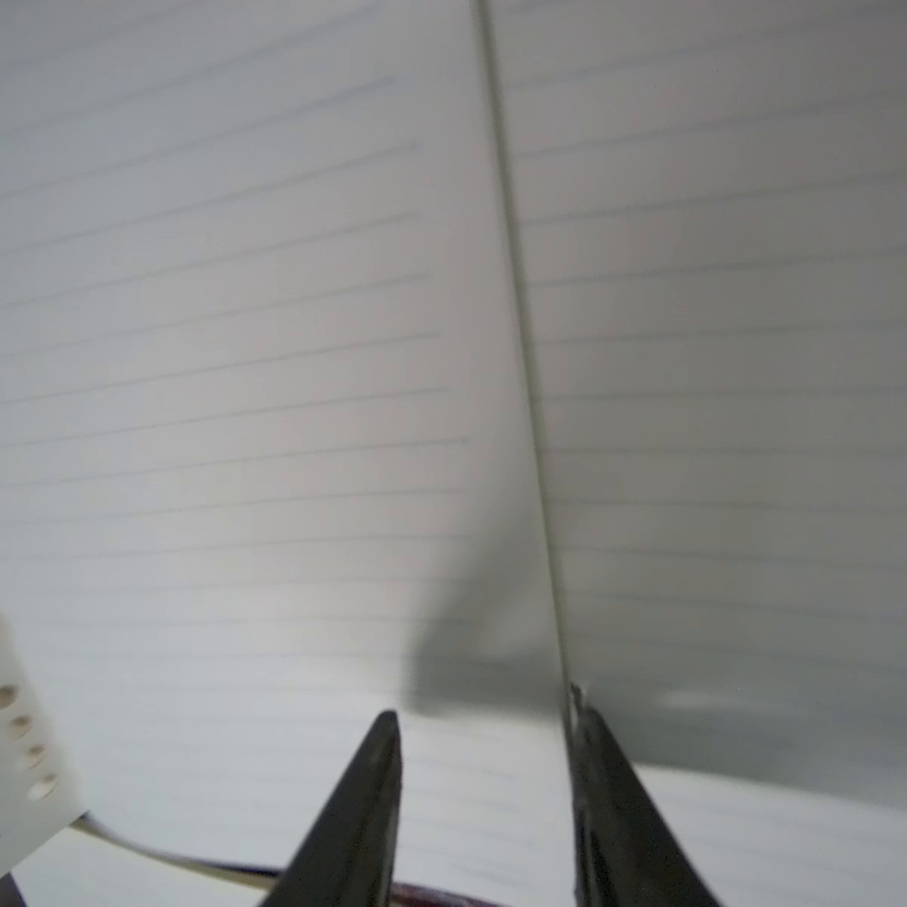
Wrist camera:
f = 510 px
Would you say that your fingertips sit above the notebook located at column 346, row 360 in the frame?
no
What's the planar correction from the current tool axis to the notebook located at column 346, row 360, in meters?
left: 0.023 m / up: 0.062 m
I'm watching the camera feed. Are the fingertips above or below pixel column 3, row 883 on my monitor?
above
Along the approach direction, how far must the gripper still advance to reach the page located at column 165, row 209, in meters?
0.028 m
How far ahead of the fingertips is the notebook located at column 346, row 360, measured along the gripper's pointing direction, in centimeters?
1.8 cm
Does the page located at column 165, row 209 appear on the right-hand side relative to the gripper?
no
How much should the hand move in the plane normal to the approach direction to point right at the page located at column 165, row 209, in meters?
left: 0.053 m / up: 0.083 m
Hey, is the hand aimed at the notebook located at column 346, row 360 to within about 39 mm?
no
